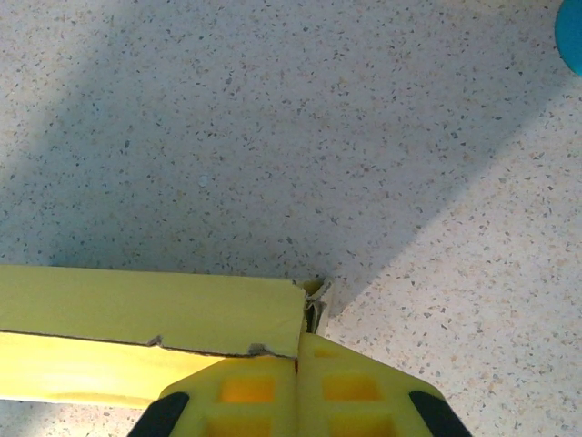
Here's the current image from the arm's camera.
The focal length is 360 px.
**Based on this photo, what's the distance between the desk at pixel [273, 137] and pixel [11, 246]?**
approx. 21.1 cm

**Based on this photo, what's the distance between pixel [13, 102] and pixel [215, 151]?**
approx. 16.7 cm

**Based on this photo, what's the distance between pixel [213, 213] and pixel [180, 291]?**
approx. 13.6 cm

**Based on this photo, what's the distance between pixel [377, 402] and pixel [339, 56]?**
approx. 22.6 cm

**Pixel [377, 402] and the desk at pixel [273, 137]: which one is nearer to the camera?**
pixel [377, 402]

